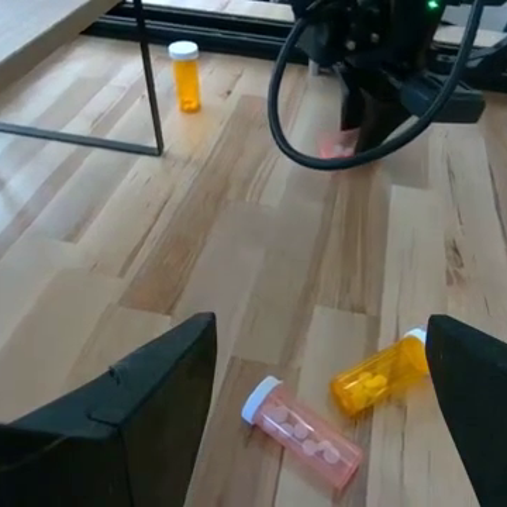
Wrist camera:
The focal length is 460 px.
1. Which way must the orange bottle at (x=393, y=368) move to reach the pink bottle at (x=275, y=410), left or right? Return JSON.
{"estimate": "left"}
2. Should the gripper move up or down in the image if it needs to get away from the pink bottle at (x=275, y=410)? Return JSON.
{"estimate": "up"}
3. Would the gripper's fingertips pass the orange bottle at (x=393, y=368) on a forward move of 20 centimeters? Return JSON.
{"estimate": true}
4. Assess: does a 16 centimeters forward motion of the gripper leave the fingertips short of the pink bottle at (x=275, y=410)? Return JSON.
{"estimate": false}
